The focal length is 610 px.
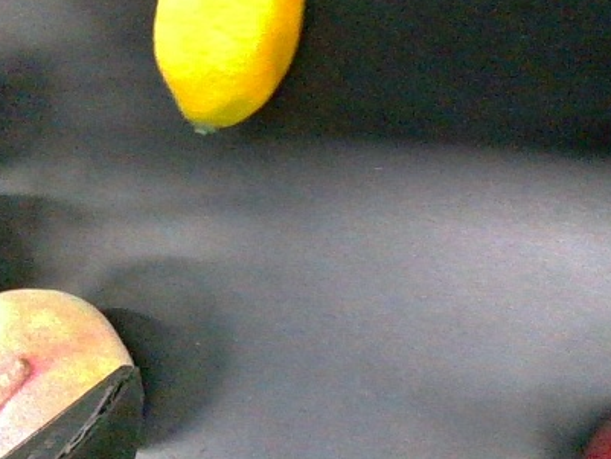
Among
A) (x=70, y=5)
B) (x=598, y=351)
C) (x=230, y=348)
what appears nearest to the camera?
(x=598, y=351)

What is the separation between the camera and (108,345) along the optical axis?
0.831ft

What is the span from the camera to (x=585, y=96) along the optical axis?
0.237 m

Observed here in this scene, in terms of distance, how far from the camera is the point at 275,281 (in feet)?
0.894

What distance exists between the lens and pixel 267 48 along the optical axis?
23.4 centimetres

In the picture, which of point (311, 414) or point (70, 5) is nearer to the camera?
point (311, 414)

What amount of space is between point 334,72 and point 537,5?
0.295 feet

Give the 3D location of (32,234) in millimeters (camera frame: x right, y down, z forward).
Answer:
(-137, 3, 312)

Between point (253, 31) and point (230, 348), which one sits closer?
point (253, 31)

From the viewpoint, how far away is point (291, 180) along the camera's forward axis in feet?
0.907

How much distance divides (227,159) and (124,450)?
206 millimetres

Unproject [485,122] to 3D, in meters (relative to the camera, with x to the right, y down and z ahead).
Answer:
(0.075, -0.044, 0.250)

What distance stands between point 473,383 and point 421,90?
125 mm

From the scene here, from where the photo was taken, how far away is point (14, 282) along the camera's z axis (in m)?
0.310

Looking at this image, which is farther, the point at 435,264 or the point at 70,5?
the point at 70,5

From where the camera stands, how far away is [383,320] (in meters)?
0.254

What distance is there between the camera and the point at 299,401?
260 millimetres

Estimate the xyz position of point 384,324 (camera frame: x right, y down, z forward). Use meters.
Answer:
(0.034, 0.040, 0.254)

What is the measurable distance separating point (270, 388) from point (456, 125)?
138mm

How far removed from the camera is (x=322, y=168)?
0.273 meters

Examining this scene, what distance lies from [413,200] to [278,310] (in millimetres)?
77

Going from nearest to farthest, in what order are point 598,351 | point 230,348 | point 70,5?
point 598,351 < point 230,348 < point 70,5

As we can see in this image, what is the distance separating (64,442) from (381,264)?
7.51 inches
